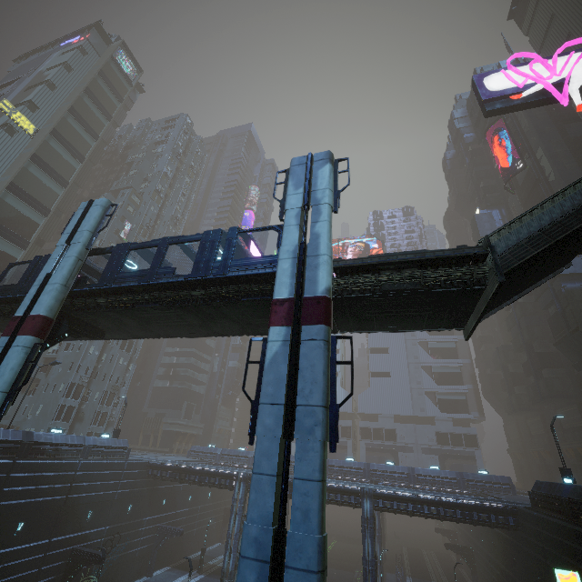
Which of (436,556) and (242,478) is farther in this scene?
(436,556)

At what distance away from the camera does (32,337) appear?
13.8m

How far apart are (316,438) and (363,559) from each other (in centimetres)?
2792

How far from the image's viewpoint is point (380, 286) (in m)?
11.5

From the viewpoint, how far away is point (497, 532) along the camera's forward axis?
99.7ft

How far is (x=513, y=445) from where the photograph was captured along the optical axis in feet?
202

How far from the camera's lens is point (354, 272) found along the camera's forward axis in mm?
11828

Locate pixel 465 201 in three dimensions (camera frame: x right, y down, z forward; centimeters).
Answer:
(4552, -2341, 7606)

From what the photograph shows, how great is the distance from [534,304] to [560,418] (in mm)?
17582

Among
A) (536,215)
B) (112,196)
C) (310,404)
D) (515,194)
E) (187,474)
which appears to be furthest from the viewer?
(112,196)

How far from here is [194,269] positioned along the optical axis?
566 inches

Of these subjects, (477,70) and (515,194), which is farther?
(477,70)

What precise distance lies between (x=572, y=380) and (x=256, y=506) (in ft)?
173

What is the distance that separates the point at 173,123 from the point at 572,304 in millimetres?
85972

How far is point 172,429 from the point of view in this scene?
202ft

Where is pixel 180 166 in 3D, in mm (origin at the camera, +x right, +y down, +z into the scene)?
(-27385, -30766, 72125)

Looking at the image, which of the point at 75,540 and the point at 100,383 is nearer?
the point at 75,540

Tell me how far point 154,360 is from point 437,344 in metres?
69.8

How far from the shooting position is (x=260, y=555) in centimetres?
712

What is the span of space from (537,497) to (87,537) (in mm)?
40530

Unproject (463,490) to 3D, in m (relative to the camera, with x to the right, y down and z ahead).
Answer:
(22.21, 25.72, 37.50)

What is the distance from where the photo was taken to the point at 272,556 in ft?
23.0

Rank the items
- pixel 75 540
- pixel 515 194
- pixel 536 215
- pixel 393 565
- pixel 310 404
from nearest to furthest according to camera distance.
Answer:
pixel 310 404 → pixel 536 215 → pixel 75 540 → pixel 393 565 → pixel 515 194
